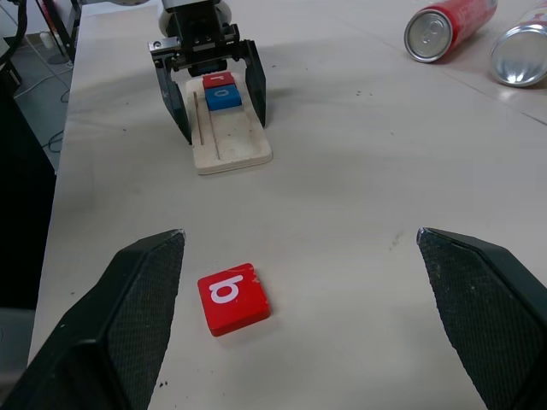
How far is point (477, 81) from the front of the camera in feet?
1.049

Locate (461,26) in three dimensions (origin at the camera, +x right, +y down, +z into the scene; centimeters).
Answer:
(19.0, -17.7, 33.0)

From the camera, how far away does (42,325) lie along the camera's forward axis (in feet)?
0.565

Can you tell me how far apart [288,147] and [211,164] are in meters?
0.062

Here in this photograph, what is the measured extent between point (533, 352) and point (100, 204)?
0.244 m

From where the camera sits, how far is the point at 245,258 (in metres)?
0.188

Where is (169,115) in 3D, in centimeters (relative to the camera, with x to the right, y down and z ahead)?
(-9.1, -8.2, 30.9)

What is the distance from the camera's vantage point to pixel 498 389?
67 mm

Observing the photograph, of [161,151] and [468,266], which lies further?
[161,151]

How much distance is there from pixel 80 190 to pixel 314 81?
234 millimetres

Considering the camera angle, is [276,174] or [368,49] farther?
[368,49]

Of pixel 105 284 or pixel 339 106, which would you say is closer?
pixel 105 284

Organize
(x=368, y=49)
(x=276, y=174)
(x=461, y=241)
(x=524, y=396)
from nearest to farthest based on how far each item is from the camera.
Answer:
(x=524, y=396) → (x=461, y=241) → (x=276, y=174) → (x=368, y=49)

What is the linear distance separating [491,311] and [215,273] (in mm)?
136

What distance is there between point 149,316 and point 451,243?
0.243ft

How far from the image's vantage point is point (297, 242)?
0.194 metres

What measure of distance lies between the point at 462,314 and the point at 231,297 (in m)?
0.109

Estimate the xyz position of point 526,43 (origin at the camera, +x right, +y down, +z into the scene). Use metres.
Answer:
(0.218, -0.137, 0.282)

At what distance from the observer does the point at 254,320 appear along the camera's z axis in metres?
0.160

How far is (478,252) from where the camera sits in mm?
75

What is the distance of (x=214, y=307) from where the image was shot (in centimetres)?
16.1

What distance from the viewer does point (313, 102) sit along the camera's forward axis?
305 mm

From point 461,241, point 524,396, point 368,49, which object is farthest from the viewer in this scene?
point 368,49
